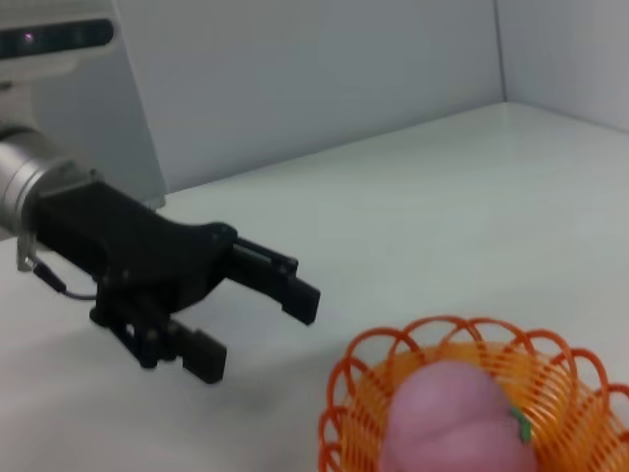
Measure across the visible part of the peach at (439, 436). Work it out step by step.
Actual size ≈ 5.1 cm
Opposite edges: (384, 436), (520, 436)
Size in the image = 520 − 384 = 136 px
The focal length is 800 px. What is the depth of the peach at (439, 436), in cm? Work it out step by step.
Depth = focal length × actual size / size in the image = 800 × 5.1 / 136 = 30.0 cm
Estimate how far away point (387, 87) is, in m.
0.902
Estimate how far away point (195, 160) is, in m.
0.854
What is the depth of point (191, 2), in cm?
80.8
